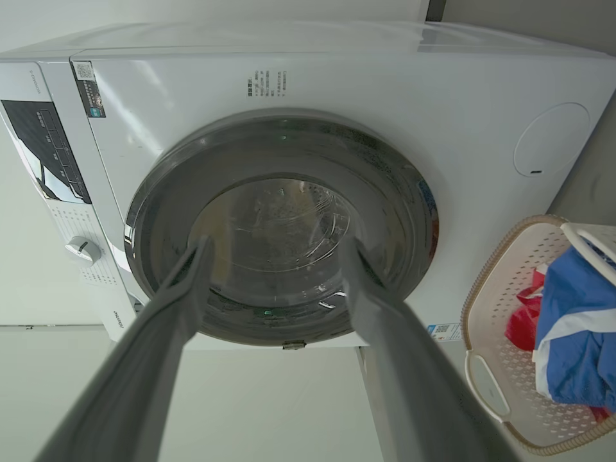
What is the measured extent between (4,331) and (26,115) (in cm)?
186.8

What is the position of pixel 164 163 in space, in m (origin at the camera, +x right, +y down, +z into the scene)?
(-0.174, -0.082, 0.366)

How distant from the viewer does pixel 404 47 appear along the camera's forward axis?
39.8 cm

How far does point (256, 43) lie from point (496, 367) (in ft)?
2.074

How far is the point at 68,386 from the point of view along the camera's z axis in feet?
4.370

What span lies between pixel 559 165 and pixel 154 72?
58.5 centimetres

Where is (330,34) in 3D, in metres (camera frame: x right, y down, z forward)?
(0.035, -0.315, 0.509)

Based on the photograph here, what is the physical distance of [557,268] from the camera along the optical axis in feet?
1.425

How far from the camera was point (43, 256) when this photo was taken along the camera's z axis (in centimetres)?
126.5

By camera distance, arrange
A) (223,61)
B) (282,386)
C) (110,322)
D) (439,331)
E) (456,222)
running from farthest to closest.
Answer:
(282,386), (439,331), (110,322), (456,222), (223,61)

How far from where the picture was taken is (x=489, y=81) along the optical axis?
414mm

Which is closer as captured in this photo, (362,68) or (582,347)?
(362,68)

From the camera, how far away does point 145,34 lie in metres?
0.499

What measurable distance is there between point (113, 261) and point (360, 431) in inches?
47.12

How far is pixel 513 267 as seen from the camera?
1.747 ft

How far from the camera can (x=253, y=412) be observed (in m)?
1.271

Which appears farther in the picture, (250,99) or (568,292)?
(568,292)

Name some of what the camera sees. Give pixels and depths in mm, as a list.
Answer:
- door (280,224): 558 mm
